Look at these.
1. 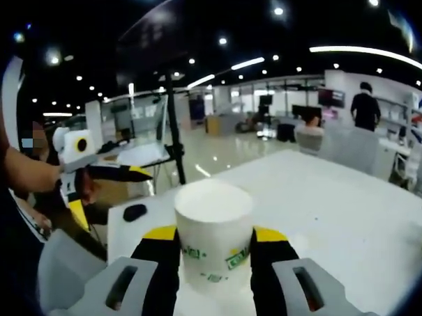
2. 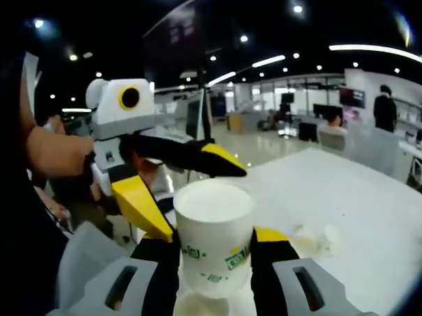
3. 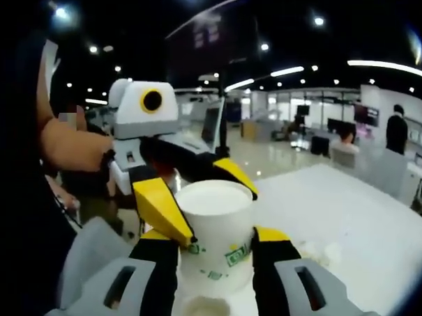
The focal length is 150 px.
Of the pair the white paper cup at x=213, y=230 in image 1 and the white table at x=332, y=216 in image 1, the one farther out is the white table.
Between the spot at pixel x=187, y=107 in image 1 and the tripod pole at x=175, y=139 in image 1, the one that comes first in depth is the tripod pole at x=175, y=139 in image 1.
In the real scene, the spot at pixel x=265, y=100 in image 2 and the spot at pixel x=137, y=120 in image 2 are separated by 19.5 feet, point to point.
